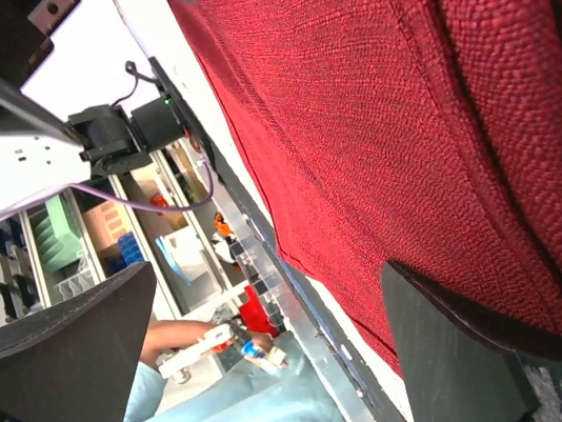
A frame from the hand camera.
the spot at pixel (489,216) camera range: 7.9 centimeters
the spot at pixel (5,306) camera range: 258.8 centimeters
the spot at pixel (245,297) camera range: 225.5 centimeters
the spot at pixel (60,240) camera range: 257.4 centimeters
the spot at pixel (422,237) camera range: 11.0 centimeters
the spot at pixel (375,44) camera range: 8.4 centimeters
camera depth of the spot at pixel (254,136): 23.4 centimeters
